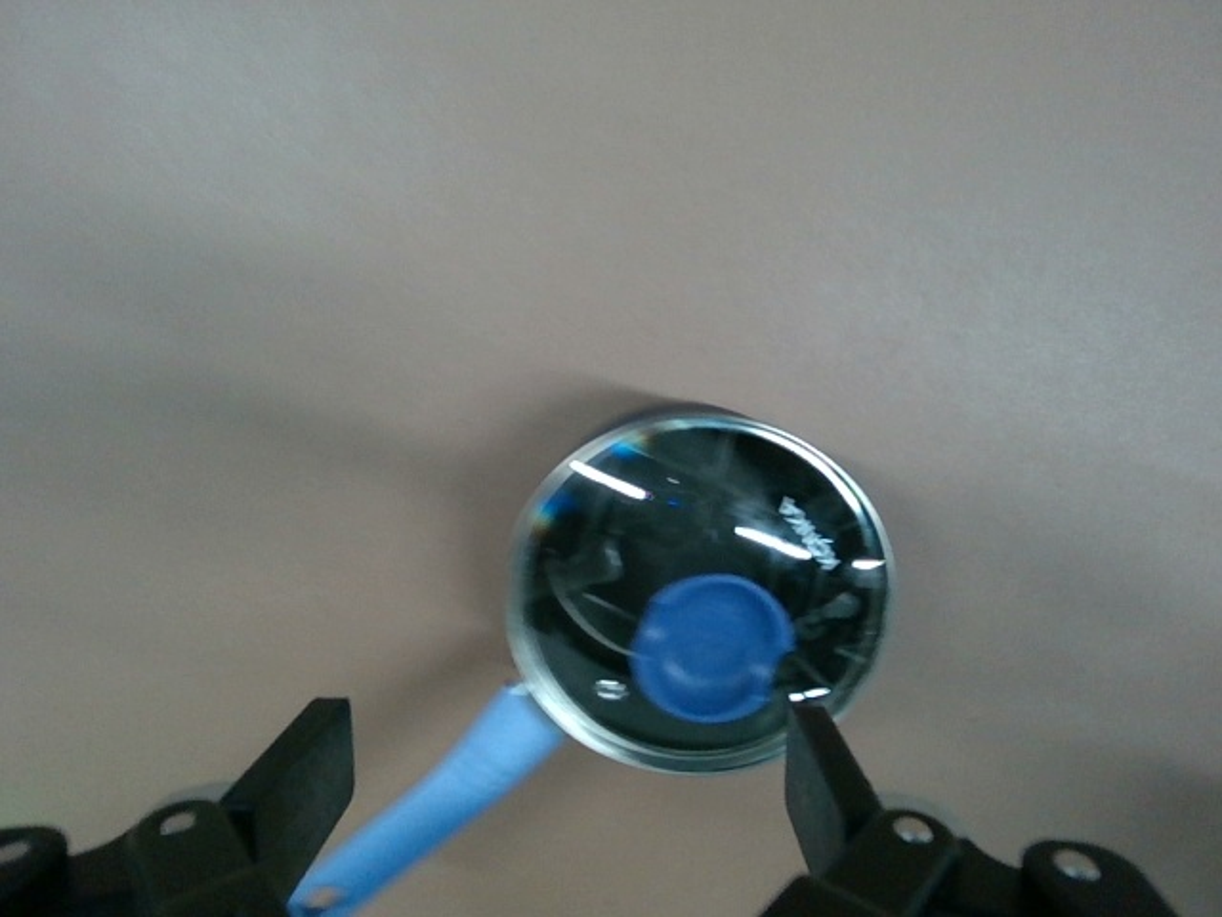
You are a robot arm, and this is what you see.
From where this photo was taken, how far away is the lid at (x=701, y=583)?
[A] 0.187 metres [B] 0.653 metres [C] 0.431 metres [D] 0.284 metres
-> [D] 0.284 metres
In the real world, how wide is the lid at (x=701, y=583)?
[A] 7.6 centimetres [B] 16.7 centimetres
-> [B] 16.7 centimetres
